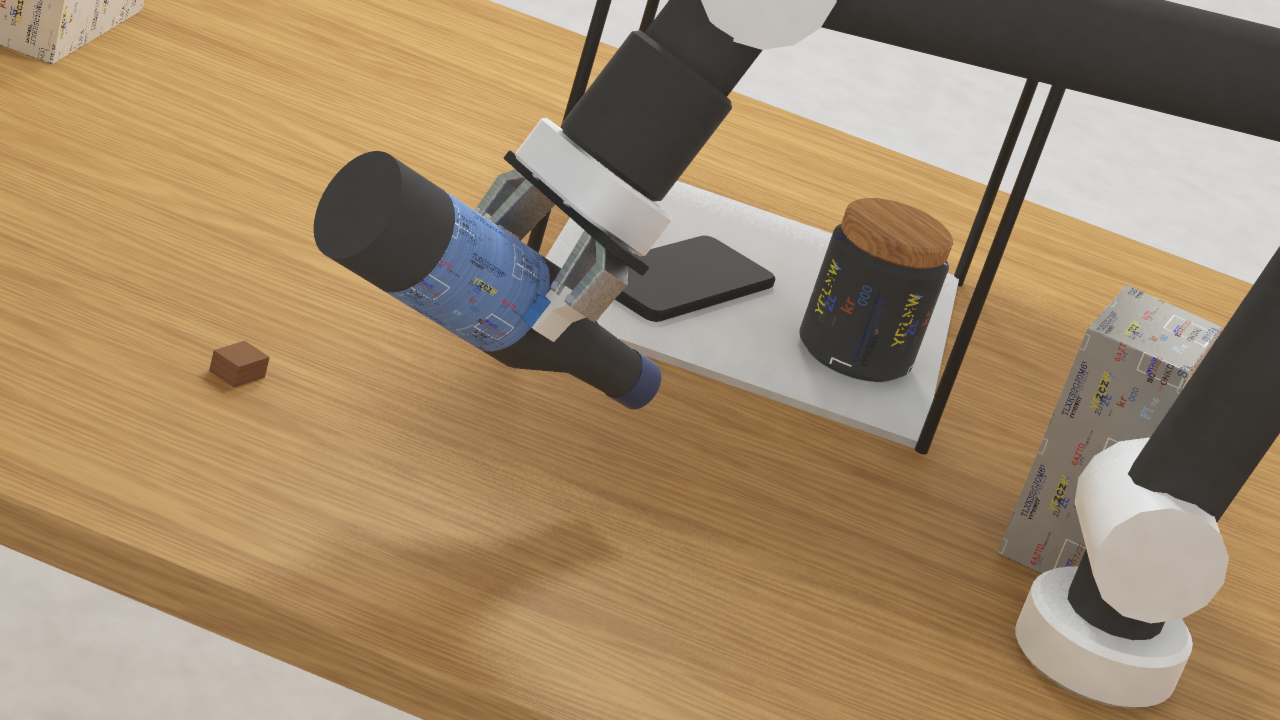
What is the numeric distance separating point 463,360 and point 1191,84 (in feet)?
1.611

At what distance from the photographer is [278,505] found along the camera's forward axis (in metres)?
1.359

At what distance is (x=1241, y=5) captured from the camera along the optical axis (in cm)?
541.8

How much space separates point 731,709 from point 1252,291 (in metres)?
0.352

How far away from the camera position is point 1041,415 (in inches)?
67.68

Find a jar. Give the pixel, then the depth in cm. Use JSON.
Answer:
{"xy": [876, 290], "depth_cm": 164.2}

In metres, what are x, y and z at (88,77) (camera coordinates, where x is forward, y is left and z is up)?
(1.773, 0.382, 0.196)

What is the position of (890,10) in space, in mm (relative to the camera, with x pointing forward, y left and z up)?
(1307, -128, 179)

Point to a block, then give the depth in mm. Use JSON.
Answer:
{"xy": [239, 364], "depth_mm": 1451}

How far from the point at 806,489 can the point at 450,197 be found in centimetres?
34.7

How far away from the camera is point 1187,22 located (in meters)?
1.293

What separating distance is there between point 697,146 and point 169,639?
1224 mm

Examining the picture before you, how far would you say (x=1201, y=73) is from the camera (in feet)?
4.223

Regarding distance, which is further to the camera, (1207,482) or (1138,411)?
(1138,411)

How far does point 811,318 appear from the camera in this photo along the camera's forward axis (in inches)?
66.15

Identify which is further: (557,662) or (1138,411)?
(1138,411)

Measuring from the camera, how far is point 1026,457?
1.657 m

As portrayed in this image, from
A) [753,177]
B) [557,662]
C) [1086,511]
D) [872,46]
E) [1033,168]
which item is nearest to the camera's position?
[557,662]

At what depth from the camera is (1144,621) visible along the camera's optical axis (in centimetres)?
139.3
